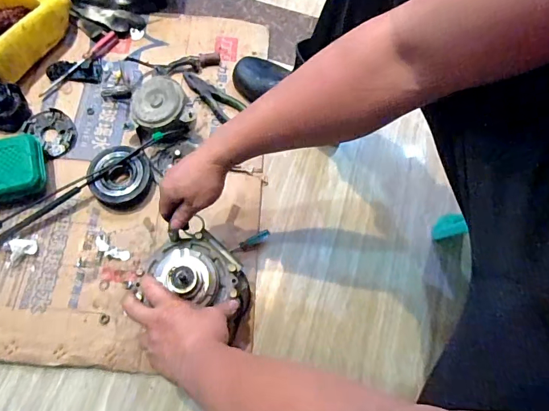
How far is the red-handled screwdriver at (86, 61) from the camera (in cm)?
78.1
